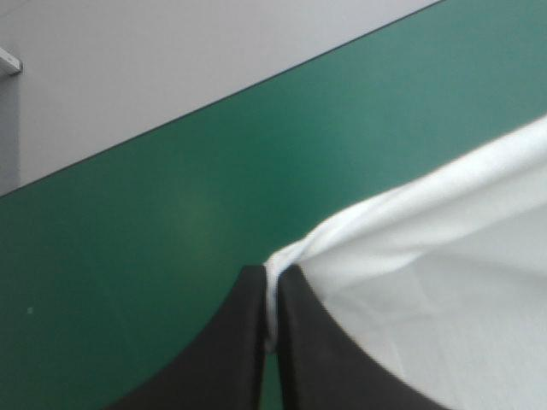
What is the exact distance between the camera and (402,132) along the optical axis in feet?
0.980

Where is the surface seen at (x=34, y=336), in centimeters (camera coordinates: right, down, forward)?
(-18.6, 12.0, 33.7)

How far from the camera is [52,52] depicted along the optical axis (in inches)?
18.01

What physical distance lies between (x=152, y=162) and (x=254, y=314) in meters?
0.295

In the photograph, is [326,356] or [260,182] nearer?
[326,356]

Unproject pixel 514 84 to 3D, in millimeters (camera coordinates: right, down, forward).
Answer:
(163, -66, 284)

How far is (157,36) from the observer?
41.5cm

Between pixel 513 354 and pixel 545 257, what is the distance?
57 millimetres

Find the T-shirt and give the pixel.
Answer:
(402, 231)

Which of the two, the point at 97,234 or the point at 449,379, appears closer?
the point at 449,379

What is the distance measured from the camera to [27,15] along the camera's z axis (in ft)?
1.629

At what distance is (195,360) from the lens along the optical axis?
0.072 metres

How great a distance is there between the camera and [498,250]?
0.250 m

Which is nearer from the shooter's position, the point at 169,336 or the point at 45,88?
the point at 169,336

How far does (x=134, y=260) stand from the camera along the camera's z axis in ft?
1.092

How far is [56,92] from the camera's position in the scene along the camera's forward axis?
432 mm

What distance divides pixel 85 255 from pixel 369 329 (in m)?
0.234

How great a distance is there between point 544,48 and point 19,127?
1.517 feet
